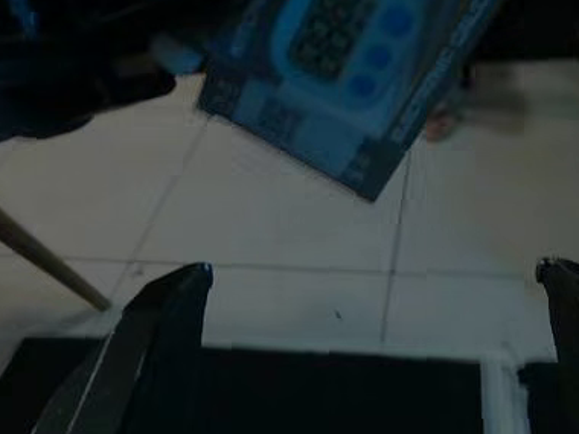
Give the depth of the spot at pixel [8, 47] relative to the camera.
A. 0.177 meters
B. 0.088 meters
A.
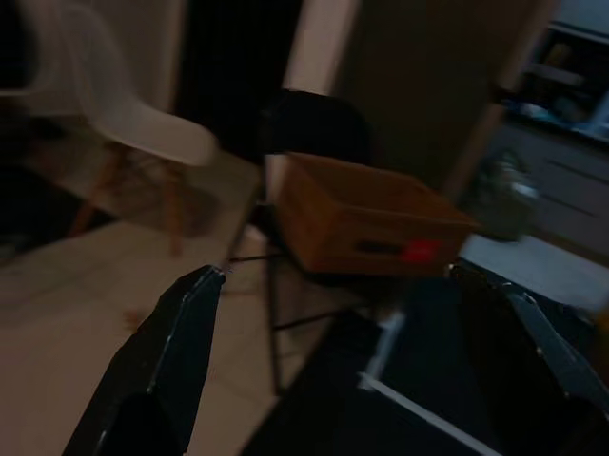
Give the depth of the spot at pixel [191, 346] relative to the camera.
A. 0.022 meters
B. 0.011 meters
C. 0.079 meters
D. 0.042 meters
C.
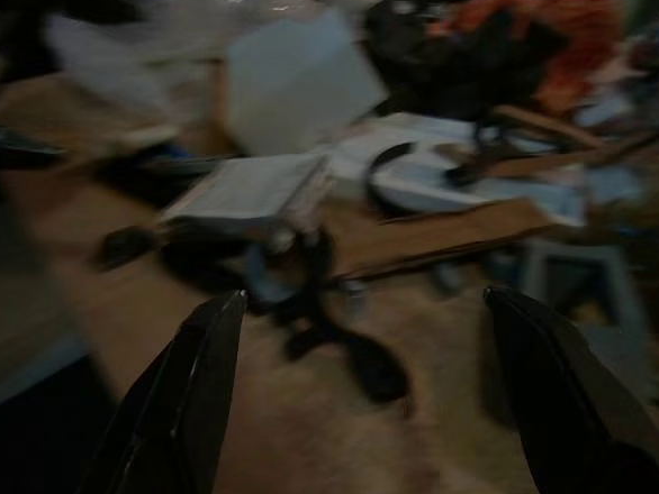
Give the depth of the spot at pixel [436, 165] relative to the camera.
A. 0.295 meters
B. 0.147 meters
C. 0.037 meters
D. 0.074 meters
A.
